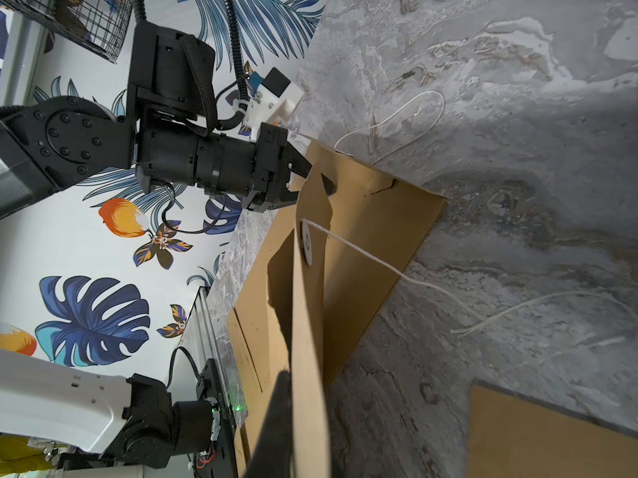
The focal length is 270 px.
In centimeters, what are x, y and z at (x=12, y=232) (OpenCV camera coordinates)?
(-53.2, -1.1, 41.5)

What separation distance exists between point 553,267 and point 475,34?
201mm

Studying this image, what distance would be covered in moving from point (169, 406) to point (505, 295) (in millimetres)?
422

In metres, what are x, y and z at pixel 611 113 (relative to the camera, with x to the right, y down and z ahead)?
(0.166, -0.067, 0.168)

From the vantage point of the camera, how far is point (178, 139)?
0.234 meters

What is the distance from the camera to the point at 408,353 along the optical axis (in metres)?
0.218

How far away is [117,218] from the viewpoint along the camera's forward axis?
1.641 ft

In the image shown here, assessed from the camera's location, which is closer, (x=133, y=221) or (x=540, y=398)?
(x=540, y=398)

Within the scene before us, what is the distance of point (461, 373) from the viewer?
18.8cm

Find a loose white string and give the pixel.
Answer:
(379,261)

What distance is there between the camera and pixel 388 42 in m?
0.336

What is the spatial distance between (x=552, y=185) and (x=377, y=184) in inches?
5.30

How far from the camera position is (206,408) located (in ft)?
1.310

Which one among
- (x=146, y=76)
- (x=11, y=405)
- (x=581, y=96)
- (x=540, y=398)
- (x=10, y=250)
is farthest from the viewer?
(x=10, y=250)

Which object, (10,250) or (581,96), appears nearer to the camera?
(581,96)

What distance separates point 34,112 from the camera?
0.179 metres

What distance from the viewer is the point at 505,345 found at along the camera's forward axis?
175 mm

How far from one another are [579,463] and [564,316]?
0.210ft
